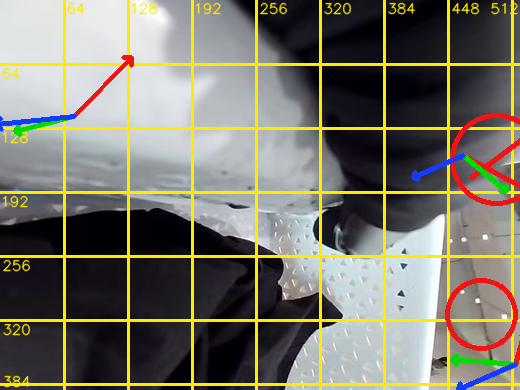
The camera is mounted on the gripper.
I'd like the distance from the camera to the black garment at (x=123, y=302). 7.0 centimeters
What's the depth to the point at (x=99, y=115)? 4.9 centimeters
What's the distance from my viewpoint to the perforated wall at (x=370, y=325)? 16.9 centimeters
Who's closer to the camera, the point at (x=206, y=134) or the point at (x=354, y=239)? the point at (x=206, y=134)
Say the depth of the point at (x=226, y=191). 8.4 centimeters
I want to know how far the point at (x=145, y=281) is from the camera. 7.7 centimeters
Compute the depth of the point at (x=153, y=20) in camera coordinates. 4.2 centimeters
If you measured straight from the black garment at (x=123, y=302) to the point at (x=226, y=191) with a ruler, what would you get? 4.5 centimeters
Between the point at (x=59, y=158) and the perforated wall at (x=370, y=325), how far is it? 19.0 centimeters
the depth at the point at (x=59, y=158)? 5.8 centimeters
